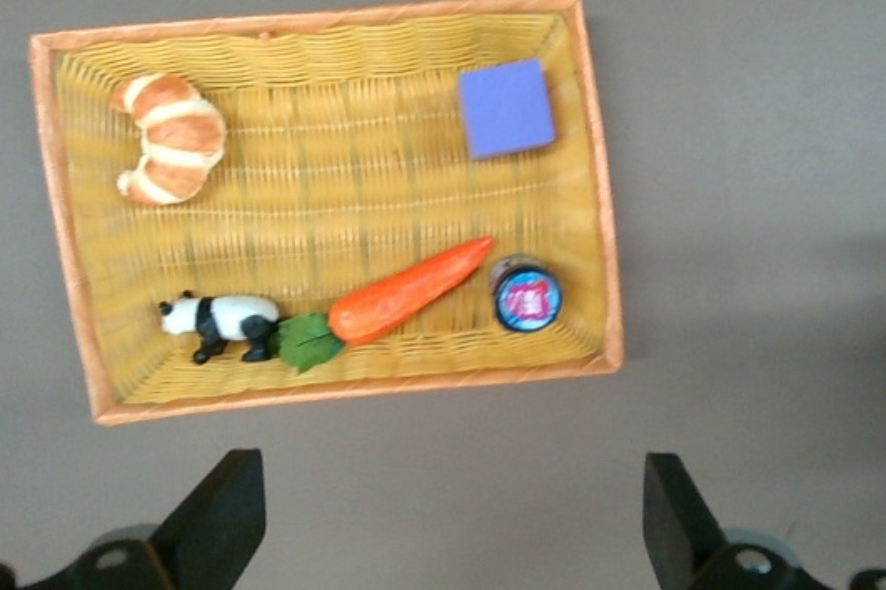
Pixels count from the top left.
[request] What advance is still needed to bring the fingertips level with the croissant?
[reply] 31.1cm.
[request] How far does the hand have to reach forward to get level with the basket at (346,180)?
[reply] 36.7cm.
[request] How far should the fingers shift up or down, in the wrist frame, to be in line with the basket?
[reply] 8.4cm up.
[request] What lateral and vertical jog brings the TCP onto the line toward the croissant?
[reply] 21.5cm to the left, 12.2cm up.
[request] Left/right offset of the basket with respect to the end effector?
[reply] 11.0cm to the left.
